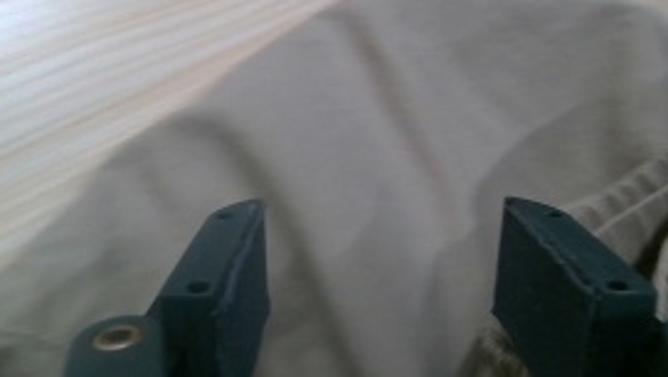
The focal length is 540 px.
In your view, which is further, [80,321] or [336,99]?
[336,99]

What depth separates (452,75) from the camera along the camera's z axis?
0.748 ft

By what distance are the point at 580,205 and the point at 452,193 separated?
52 millimetres

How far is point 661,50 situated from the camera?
0.29 metres

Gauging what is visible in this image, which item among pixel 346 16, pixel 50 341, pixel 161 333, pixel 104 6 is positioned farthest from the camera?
pixel 346 16

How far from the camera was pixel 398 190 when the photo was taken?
18.0 cm

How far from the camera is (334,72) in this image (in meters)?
0.21

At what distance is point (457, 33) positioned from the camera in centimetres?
24.6

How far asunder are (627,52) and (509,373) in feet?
0.67

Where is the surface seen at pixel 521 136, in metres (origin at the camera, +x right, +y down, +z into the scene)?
(0.076, -0.021, 0.218)

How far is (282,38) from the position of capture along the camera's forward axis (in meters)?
0.21

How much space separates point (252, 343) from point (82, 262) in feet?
0.21

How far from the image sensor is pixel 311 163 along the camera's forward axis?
0.581 feet

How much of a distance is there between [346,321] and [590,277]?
0.256 ft

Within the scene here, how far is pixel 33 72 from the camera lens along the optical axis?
0.17 metres

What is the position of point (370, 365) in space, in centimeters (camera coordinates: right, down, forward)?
(0.9, 4.4, 13.1)

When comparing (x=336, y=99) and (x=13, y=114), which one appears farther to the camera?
(x=336, y=99)

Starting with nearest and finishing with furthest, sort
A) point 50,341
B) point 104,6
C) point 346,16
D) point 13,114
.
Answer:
point 50,341
point 13,114
point 104,6
point 346,16

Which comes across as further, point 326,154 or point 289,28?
point 289,28

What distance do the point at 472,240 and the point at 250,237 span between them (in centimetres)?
10.7

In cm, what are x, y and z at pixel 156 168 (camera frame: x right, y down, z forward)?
(-5.3, -0.6, 16.1)

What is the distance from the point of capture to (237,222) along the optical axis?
9.3cm

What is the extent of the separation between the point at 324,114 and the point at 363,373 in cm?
9.7
